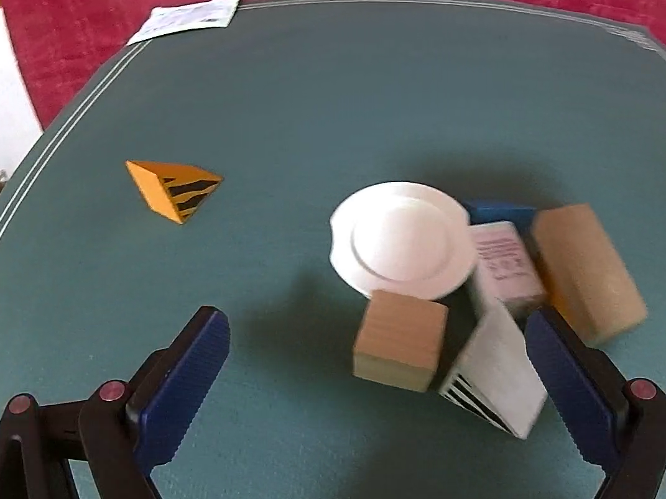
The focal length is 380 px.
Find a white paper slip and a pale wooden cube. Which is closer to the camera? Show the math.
White paper slip: at (206, 13), depth ≈ 42.5 cm
Pale wooden cube: at (400, 339), depth ≈ 13.1 cm
Compare the depths: 13.1 < 42.5
Closer to the camera: pale wooden cube
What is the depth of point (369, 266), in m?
0.158
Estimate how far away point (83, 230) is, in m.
0.192
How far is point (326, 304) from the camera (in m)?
0.168
